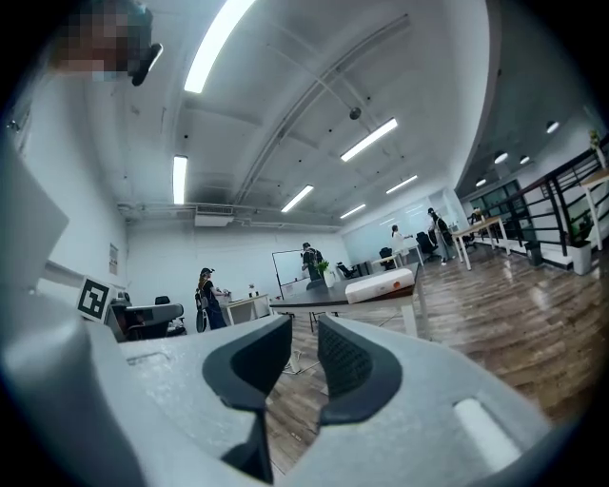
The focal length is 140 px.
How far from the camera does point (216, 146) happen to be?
2179 millimetres

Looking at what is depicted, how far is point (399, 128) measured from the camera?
108.53 inches

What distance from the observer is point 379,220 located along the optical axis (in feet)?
18.649

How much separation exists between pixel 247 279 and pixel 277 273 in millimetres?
1012

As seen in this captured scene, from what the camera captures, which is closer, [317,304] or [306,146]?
[317,304]

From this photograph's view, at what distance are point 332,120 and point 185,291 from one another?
17.033 feet

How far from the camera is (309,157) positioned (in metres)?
3.402

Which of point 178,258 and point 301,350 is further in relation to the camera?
point 178,258

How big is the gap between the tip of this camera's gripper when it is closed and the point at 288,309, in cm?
116.0

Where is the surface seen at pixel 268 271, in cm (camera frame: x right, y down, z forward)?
(-114.9, 88.3, 449.2)

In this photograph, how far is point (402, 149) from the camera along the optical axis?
141.11 inches

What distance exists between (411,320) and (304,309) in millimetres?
711

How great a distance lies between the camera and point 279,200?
509.2 centimetres

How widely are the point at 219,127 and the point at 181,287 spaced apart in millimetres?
3616

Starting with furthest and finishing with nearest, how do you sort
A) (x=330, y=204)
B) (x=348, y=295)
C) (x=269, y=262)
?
(x=330, y=204), (x=269, y=262), (x=348, y=295)

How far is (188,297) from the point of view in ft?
9.514

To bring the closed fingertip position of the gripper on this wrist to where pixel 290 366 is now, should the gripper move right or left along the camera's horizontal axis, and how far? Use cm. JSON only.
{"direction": "left", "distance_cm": 14.7}

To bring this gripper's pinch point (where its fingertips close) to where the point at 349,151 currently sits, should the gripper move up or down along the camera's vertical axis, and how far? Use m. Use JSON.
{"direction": "up", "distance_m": 1.801}

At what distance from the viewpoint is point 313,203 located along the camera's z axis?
606.2 centimetres

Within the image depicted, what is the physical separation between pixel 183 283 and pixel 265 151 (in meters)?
3.637

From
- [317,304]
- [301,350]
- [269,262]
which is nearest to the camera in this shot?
[317,304]

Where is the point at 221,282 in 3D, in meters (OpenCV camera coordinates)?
(-2.259, 1.056, 3.514)

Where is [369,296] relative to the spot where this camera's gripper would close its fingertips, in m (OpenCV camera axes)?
(0.313, 0.193, 0.516)

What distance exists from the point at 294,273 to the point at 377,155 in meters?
4.429

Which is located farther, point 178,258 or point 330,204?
point 330,204

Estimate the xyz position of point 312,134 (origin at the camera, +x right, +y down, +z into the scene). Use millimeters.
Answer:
(174, -2403, 2705)

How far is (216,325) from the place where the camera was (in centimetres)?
228.1
